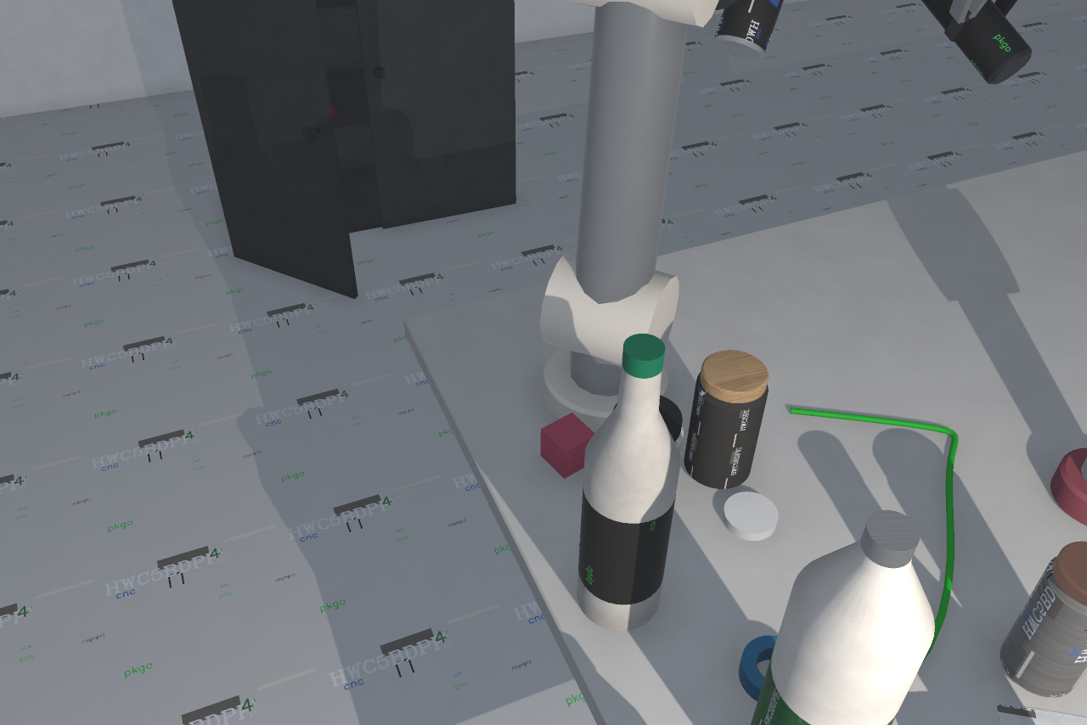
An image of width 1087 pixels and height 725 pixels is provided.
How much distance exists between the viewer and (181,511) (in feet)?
5.901

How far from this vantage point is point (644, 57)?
2.669 ft

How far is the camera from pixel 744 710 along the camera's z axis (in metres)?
0.812

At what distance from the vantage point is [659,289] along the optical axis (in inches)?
37.80

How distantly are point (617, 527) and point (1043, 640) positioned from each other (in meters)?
0.355

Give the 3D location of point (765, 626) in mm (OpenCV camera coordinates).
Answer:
(199, 236, 873)

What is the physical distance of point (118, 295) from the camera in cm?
228.1

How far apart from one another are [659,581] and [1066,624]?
0.319 metres

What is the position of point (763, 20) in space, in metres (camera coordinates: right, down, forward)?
(0.267, -0.414, 1.180)

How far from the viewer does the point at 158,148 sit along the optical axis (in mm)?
2790

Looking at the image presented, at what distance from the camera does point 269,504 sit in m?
1.813

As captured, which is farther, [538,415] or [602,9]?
[538,415]

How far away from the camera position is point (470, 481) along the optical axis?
1.861 meters

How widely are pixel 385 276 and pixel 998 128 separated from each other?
75.34 inches

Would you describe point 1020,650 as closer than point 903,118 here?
Yes

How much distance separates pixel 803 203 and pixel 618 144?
1.873 meters

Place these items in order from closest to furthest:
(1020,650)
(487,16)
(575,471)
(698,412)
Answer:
(1020,650) < (698,412) < (575,471) < (487,16)
